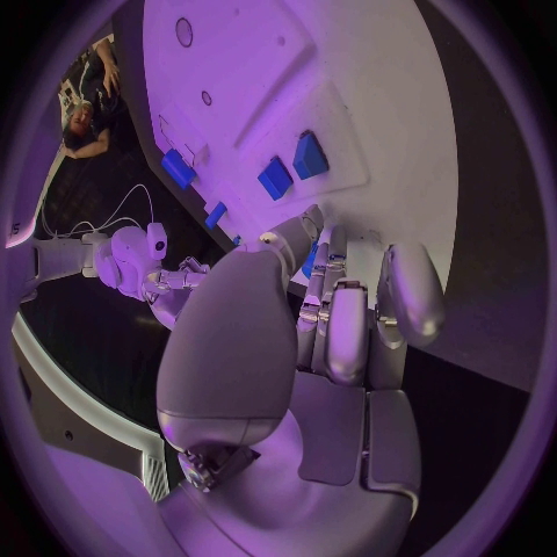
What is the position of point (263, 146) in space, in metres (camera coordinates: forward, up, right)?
(0.105, 0.082, -0.013)

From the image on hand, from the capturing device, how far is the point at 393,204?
0.082m

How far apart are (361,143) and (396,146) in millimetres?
20

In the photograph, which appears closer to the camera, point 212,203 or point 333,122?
point 333,122

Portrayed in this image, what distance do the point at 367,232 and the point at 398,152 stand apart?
0.062 m

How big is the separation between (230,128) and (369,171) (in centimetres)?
11.3

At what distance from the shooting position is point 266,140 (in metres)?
0.099

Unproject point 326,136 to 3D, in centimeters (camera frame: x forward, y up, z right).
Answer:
(7.3, 6.6, 2.7)

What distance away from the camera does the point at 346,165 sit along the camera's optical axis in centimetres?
8.0

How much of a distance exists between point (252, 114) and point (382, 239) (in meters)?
0.125

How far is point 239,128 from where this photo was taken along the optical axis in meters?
0.102

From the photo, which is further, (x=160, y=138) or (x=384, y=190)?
(x=160, y=138)

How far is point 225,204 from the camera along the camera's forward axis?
0.740 feet

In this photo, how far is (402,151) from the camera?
0.186 feet

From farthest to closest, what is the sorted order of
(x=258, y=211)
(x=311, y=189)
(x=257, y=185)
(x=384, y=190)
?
(x=258, y=211) > (x=257, y=185) > (x=311, y=189) > (x=384, y=190)

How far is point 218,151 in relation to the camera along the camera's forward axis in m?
0.151

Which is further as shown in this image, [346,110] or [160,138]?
[160,138]

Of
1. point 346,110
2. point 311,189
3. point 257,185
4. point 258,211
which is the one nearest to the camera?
point 346,110

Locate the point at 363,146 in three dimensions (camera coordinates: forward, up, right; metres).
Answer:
(0.070, 0.060, 0.048)

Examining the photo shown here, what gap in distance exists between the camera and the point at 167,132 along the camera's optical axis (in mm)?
139

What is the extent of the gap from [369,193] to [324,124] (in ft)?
0.154

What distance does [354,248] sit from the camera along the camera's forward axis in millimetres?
140

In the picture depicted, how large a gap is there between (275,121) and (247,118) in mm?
23
